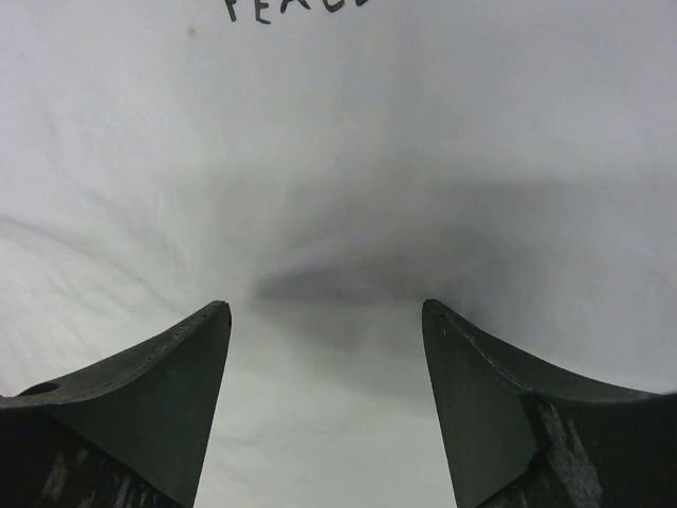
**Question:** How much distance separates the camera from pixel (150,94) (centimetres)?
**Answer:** 15.0 cm.

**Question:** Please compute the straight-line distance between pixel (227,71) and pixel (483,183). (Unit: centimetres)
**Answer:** My estimate is 9.1 cm.

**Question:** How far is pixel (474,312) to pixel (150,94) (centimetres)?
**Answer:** ~14.0 cm

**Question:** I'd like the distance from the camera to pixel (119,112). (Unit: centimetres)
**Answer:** Estimated at 15.8 cm.

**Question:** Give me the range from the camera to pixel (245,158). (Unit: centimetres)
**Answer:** Around 14.9 cm.

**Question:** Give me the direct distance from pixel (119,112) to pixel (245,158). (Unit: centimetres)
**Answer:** Straight line: 5.6 cm.

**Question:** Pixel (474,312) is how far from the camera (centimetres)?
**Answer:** The camera is 14.5 cm from pixel (474,312).

